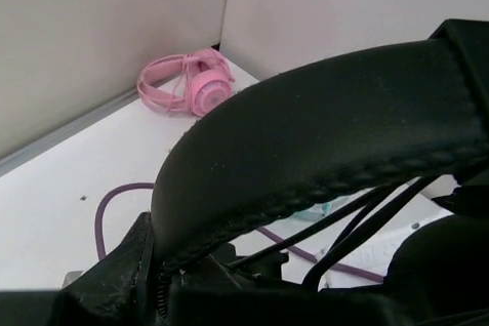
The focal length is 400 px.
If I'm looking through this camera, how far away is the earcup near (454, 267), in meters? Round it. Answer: ~0.16 m
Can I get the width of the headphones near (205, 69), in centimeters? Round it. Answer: ~21 cm
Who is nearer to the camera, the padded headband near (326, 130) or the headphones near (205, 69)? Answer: the padded headband
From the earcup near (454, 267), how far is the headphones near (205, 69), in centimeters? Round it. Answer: ~80 cm
